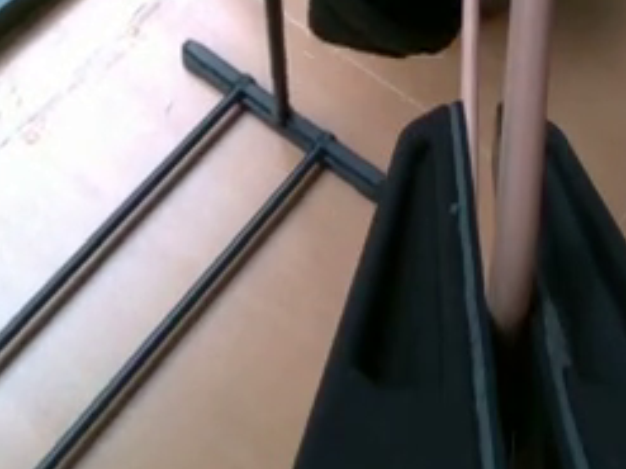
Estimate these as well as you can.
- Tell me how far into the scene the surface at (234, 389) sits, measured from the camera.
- Somewhere near 48.6 in.
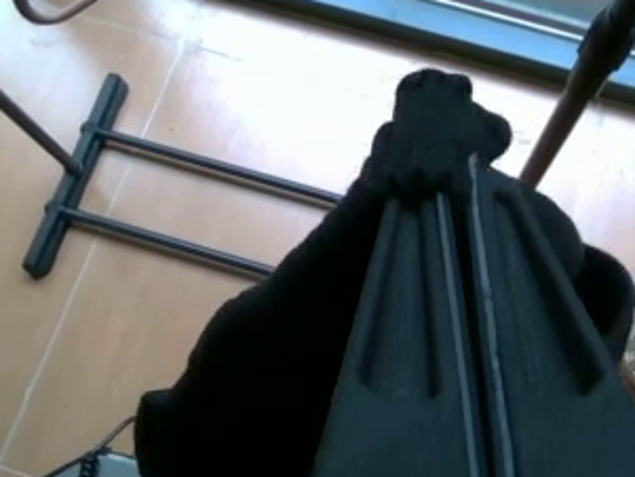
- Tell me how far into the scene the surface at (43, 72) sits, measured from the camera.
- Somewhere near 54.3 in.
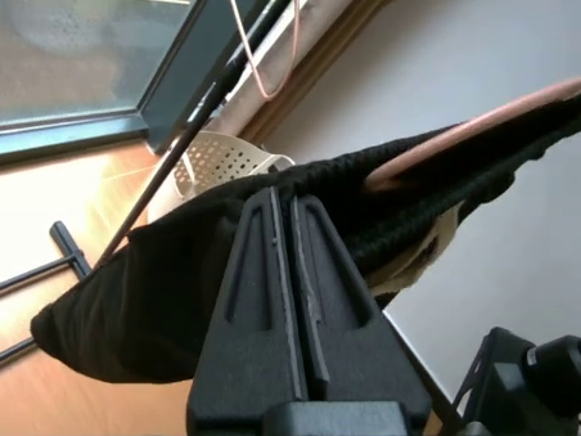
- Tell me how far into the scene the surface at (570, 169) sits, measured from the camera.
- Somewhere near 52.3 in.
